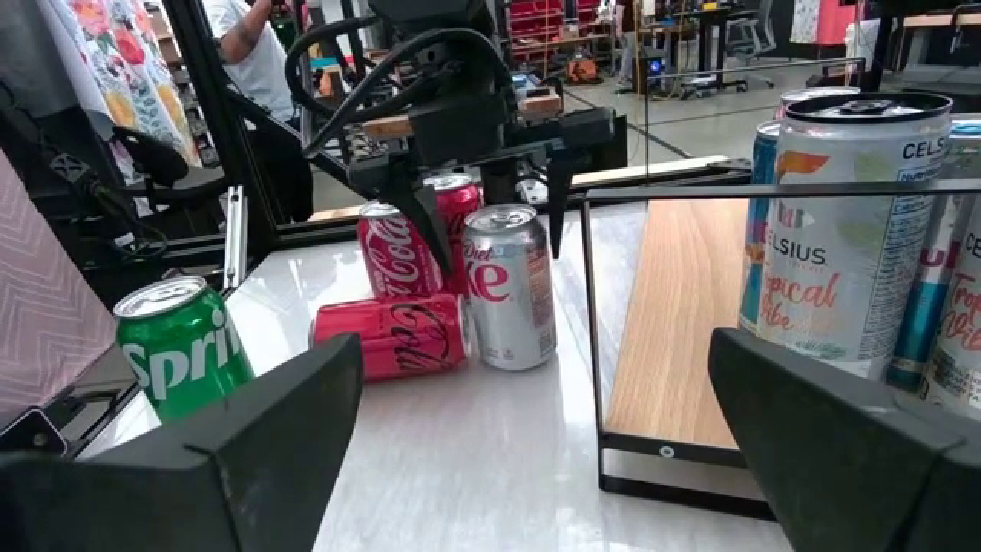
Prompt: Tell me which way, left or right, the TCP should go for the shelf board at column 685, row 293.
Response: right

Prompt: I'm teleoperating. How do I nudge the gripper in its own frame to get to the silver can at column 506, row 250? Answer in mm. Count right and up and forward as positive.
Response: [3, -52, 247]

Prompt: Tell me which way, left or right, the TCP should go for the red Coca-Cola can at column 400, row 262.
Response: left

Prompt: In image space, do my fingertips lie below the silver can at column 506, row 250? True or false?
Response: true

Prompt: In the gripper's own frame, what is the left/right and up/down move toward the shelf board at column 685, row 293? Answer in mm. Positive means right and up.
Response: [144, -93]

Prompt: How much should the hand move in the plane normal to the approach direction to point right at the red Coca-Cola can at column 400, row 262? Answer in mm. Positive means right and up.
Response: [-85, -83]

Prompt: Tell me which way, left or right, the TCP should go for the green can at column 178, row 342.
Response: left

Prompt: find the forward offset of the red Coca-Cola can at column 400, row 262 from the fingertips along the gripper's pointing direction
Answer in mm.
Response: 311

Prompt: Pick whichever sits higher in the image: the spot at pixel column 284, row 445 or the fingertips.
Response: the fingertips

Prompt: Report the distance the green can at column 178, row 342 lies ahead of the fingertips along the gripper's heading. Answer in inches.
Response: 7.2

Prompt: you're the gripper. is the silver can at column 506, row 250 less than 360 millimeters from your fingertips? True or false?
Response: true

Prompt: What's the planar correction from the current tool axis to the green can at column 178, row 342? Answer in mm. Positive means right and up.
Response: [-205, -92]

